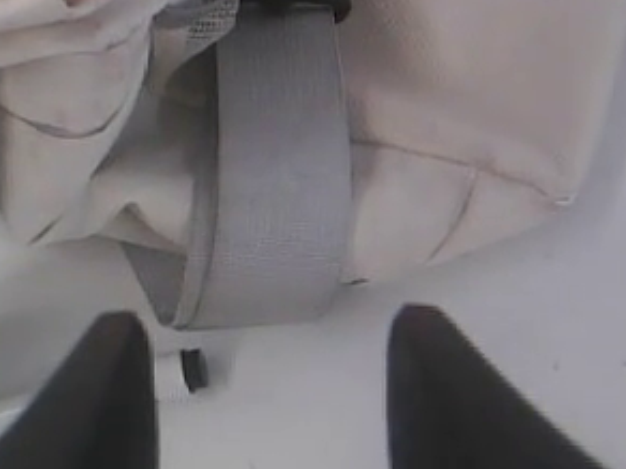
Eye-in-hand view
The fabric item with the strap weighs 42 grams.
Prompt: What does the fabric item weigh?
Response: The fabric item weighs 42 grams.

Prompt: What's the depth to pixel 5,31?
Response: I'd estimate 0.250 metres.

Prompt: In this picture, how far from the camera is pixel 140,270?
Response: Looks like 0.346 metres.

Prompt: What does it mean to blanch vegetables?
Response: Boil briefly, then chill in ice water

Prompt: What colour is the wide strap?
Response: Grey

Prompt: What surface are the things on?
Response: A plain, whitish flat surface

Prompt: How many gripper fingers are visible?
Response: Two

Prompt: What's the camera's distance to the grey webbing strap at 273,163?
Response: The camera is 0.302 metres from the grey webbing strap at 273,163.

